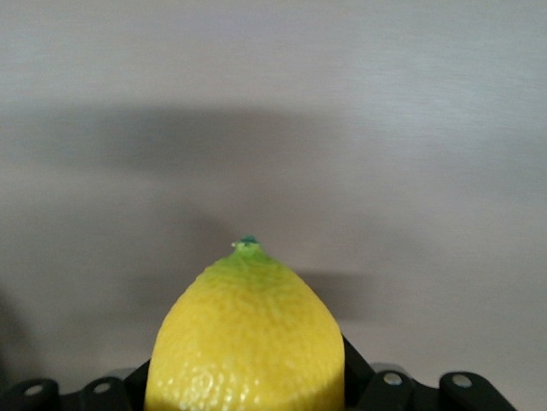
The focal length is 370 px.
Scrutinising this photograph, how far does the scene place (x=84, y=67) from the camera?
0.185m

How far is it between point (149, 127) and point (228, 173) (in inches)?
1.81

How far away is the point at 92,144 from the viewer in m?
0.195

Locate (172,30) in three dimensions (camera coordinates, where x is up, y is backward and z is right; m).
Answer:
(0.083, -0.177, -0.048)

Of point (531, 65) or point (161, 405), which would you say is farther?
point (531, 65)

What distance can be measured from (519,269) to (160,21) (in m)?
0.219

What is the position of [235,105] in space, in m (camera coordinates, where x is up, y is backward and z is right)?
(0.049, -0.183, -0.019)

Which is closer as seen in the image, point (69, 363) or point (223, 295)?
point (223, 295)

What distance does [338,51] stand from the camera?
17.2 cm

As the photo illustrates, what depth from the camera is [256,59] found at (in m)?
0.176

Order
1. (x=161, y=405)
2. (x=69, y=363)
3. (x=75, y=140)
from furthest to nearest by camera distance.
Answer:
(x=69, y=363) > (x=75, y=140) > (x=161, y=405)

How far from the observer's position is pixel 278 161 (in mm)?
187

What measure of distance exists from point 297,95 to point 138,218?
10.6 cm

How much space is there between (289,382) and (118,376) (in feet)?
0.578

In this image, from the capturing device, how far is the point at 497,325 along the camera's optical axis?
0.649 feet

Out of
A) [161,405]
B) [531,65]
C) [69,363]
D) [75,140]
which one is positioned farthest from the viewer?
[69,363]

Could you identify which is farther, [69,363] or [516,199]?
[69,363]

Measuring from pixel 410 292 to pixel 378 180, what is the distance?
6.4cm

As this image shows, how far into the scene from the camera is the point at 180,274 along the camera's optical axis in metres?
0.209

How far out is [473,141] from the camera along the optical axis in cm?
17.5

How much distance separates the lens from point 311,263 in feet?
0.654

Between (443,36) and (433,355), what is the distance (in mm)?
168

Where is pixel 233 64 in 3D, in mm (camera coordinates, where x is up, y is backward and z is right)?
(67, -178, -19)
